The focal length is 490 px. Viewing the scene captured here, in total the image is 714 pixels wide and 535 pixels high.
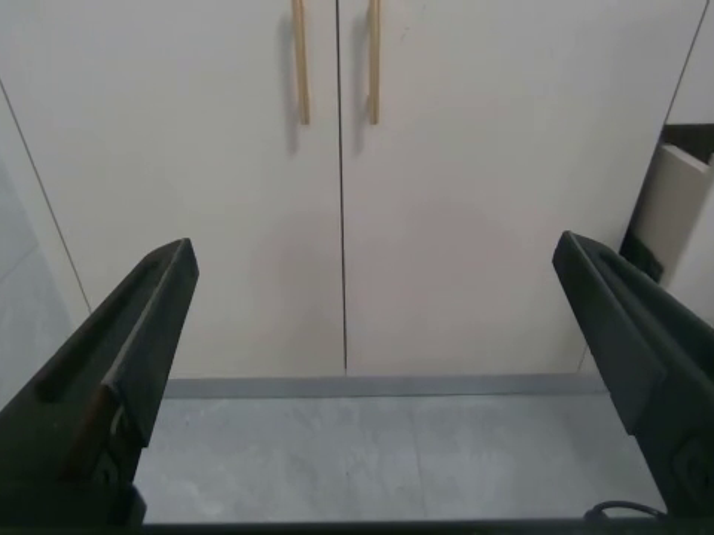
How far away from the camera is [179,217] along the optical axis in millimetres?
658

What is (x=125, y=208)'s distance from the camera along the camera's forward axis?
64.7 cm

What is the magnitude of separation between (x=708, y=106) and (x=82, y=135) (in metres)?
0.765

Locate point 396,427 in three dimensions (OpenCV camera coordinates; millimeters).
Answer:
(73, 303, 918)

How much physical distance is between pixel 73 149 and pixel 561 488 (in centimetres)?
90.2

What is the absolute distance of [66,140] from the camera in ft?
1.934

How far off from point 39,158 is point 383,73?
17.36 inches

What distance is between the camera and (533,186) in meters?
0.651

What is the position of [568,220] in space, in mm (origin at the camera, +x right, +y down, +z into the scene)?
(292, -65, 683)

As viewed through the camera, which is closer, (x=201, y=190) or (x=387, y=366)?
(x=201, y=190)

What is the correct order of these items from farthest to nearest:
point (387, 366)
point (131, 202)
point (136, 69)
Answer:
point (387, 366), point (131, 202), point (136, 69)

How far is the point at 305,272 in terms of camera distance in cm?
72.2

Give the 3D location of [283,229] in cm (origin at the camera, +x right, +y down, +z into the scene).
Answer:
(-10.4, -5.3, 67.7)

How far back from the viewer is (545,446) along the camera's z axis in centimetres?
88.0

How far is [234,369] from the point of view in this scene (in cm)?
83.7

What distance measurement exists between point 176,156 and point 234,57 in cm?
14.7

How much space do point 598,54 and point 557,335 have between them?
439 mm

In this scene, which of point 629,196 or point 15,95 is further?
point 629,196

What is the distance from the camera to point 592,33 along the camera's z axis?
21.45 inches

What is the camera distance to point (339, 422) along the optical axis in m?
0.929

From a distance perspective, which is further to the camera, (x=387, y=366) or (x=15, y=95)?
(x=387, y=366)

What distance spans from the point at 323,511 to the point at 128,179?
0.594 m

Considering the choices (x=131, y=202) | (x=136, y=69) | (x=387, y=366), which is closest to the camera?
(x=136, y=69)
